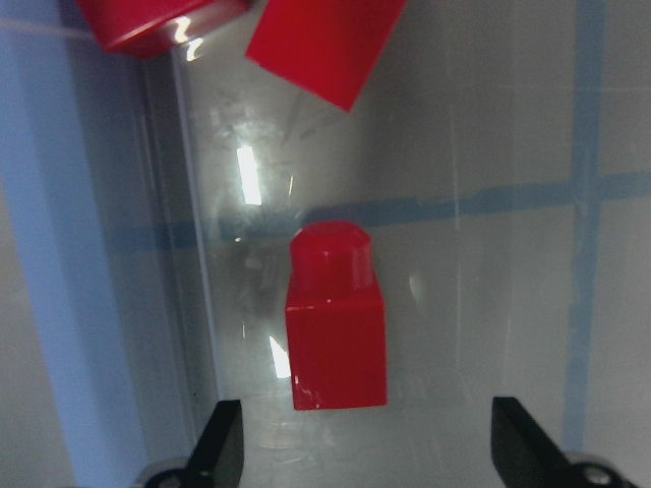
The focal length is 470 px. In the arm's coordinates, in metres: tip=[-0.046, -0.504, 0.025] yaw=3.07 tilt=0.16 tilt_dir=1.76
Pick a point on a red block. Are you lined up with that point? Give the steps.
Red block: pixel (323, 45)
Spot straight below the gripper: (356, 367)
Gap right in the picture: about -0.011 m
Gap up in the picture: about 0.115 m
Picture right, in the arm's axes = (cos(yaw), sin(yaw)) = (cos(3.07), sin(3.07)) = (-0.997, 0.072)
Picture up, in the arm's axes = (-sin(yaw), cos(yaw)) = (-0.072, -0.997)
Move = gap right * picture right + gap up * picture up = -0.011 * (-0.997, 0.072) + 0.115 * (-0.072, -0.997) = (0.003, -0.115) m
New position = tip + move = (-0.046, -0.504) + (0.003, -0.115) = (-0.043, -0.619) m
Length of the move = sqrt(0.003^2 + (-0.115)^2) = 0.115 m
Lined up (within 0.02 m)? 0.115 >= 0.02, so no
